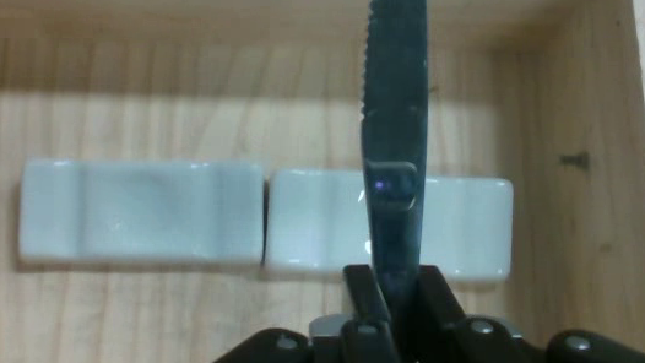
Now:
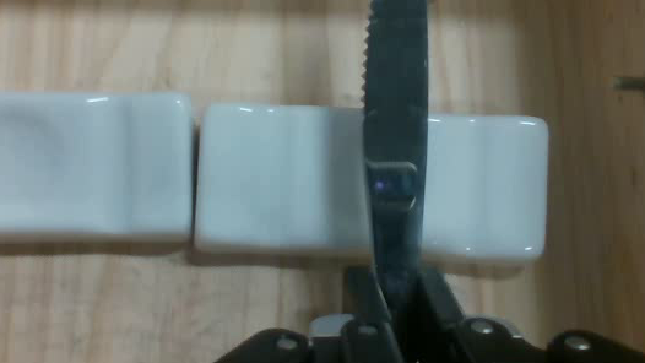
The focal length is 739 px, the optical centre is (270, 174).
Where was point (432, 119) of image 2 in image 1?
[431, 179]
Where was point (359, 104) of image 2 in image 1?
hidden
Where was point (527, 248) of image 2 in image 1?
[499, 271]
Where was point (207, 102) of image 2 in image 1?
[272, 164]
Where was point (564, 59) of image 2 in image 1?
[531, 134]
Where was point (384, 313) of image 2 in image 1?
on the gripper
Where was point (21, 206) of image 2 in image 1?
[148, 239]
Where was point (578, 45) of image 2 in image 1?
[541, 124]
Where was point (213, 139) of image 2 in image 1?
[279, 193]
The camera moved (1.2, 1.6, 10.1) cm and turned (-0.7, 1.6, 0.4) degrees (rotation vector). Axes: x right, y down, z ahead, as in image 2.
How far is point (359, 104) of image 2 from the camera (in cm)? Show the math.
Same point in image 1: hidden, so can't triangulate
Estimated depth ≈ 25.5 cm
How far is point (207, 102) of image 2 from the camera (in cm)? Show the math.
Same point in image 1: (272, 164)
Lens distortion: small
Without the rotation = (272, 164) rotated by (0.7, -1.6, -0.4) degrees = (251, 155)
Shift in y = 155 - 102 = 53 px
Pixels from centre = 155 - 174 = -19 px
Depth = (focal length × move down - pixels from centre × move ahead) / shift = (739 × 1.6 - (-19) × 10.1) / 53 = (1182.4 - (-191.9)) / 53 = 1374.3 / 53 = 25.9 cm
